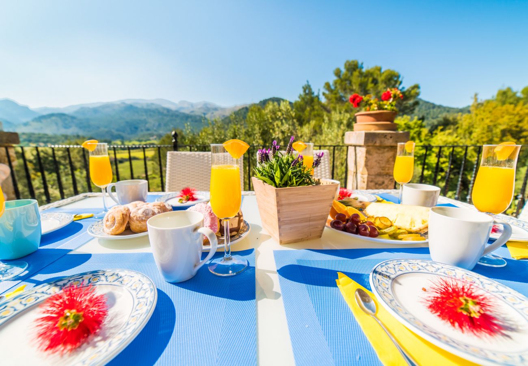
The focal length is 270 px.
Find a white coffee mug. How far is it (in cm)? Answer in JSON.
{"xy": [462, 236], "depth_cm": 37.4}
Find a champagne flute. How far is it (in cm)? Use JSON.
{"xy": [225, 205], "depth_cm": 44.6}
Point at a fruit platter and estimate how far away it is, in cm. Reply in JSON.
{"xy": [379, 221], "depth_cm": 51.2}
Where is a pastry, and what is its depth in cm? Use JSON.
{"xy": [145, 215], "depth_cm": 50.5}
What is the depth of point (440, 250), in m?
0.395
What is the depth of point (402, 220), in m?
0.516
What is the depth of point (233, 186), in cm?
44.9
